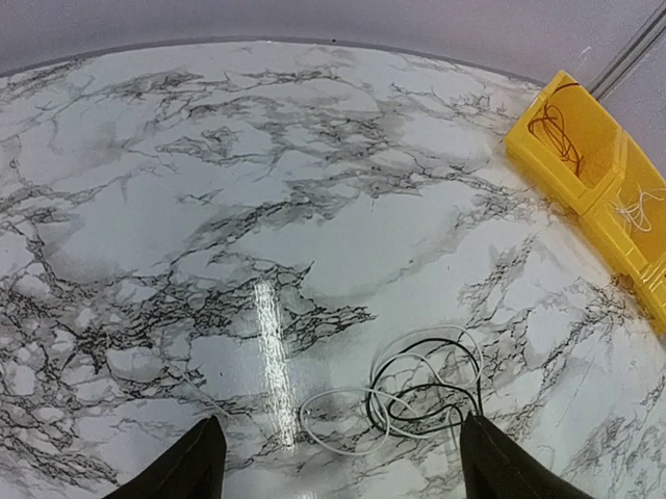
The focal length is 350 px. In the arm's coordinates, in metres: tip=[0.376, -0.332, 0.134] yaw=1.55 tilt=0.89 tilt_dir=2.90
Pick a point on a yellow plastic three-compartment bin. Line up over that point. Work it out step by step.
Yellow plastic three-compartment bin: pixel (614, 179)
Spot straight below the gripper: (292, 422)
Error right in the picture ≈ 0.317 m
Error up in the picture ≈ 0.203 m
Picture right, in the arm's axes = (cos(yaw), sin(yaw)) = (cos(1.55), sin(1.55)) = (0.021, 1.000)
Picture up, in the arm's axes = (-sin(yaw), cos(yaw)) = (-1.000, 0.021)
Move = error right × picture right + error up × picture up = 0.317 × (0.021, 1.000) + 0.203 × (-1.000, 0.021) = (-0.196, 0.321) m
Goal = tip + move = (0.376, -0.332) + (-0.196, 0.321) = (0.180, -0.011) m
Length of the move = √((-0.196)² + 0.321²) = 0.376 m
Lined up before the move (within 0.02 m)? 0.376 ≥ 0.02, so no
